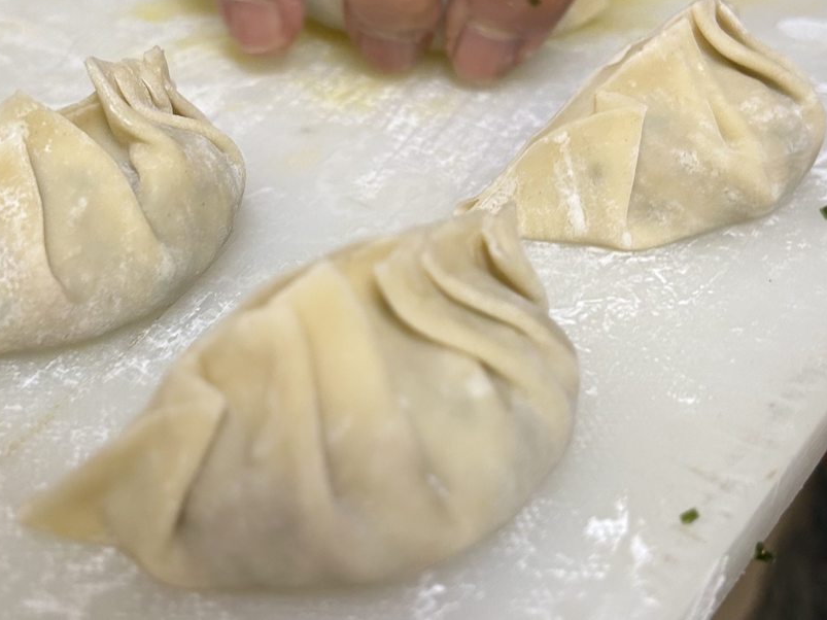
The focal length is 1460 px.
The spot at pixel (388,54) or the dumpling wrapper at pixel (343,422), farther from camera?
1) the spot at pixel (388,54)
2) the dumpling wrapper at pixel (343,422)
1)
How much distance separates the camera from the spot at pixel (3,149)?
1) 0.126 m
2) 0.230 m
2)
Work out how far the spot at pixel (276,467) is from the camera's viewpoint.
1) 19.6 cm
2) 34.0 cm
1)
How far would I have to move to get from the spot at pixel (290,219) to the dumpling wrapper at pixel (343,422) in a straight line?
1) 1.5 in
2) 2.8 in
2)
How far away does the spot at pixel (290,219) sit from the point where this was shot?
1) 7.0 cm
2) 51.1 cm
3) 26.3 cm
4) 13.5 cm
3)
